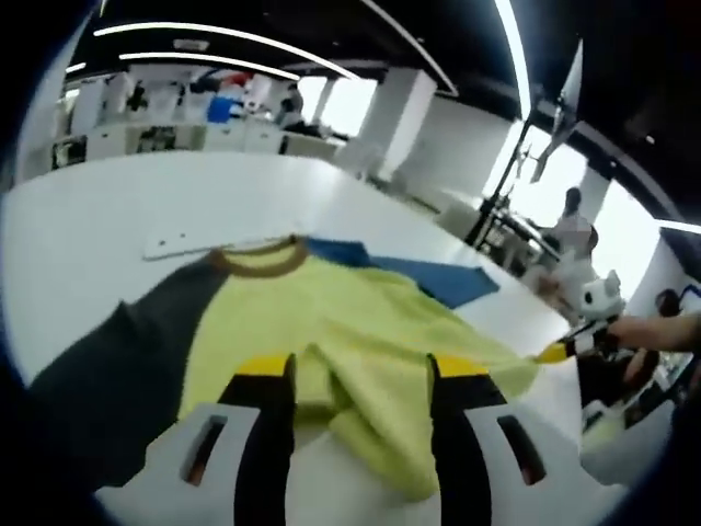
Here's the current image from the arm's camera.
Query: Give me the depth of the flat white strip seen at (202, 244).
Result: Estimated at 0.256 m.
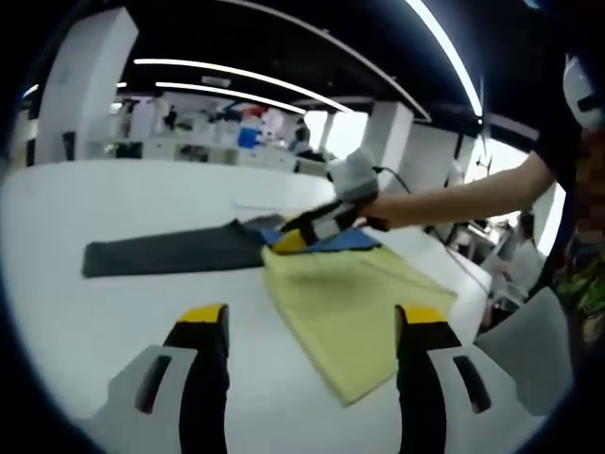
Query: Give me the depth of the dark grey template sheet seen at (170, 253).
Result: Estimated at 0.259 m.
